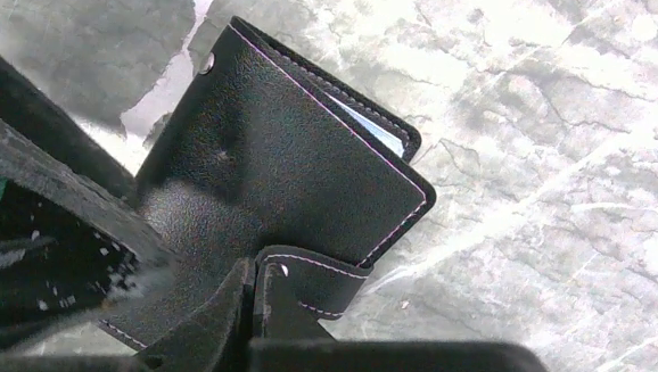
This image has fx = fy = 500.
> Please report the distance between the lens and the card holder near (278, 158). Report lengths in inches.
6.0 in.
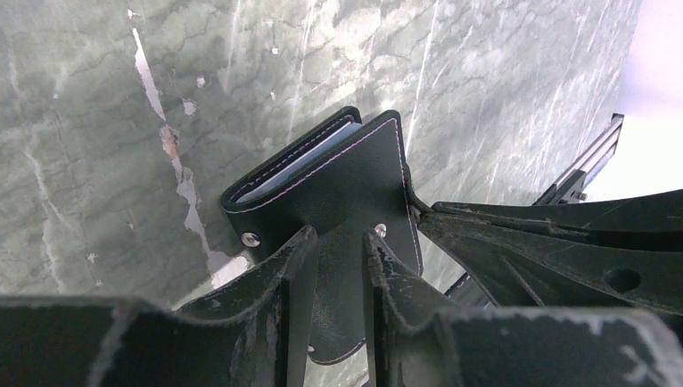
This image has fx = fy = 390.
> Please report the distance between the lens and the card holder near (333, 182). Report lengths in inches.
5.9 in.
